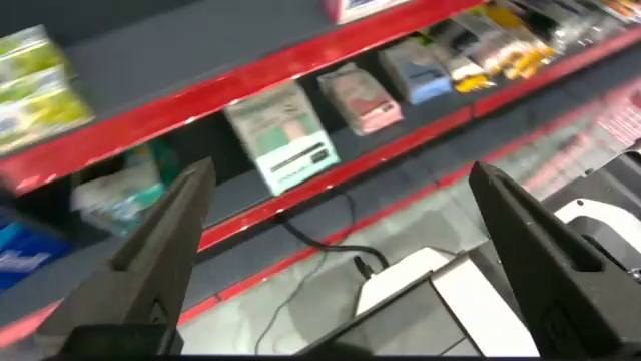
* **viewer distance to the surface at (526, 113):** 132.6 centimeters
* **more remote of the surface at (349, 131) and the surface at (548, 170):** the surface at (548, 170)
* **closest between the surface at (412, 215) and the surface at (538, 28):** the surface at (538, 28)
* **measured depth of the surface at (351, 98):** 84.0 centimeters
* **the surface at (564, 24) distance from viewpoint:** 95.0 centimeters
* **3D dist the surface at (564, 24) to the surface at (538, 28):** 7.2 centimeters
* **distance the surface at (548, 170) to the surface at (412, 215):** 62.5 centimeters
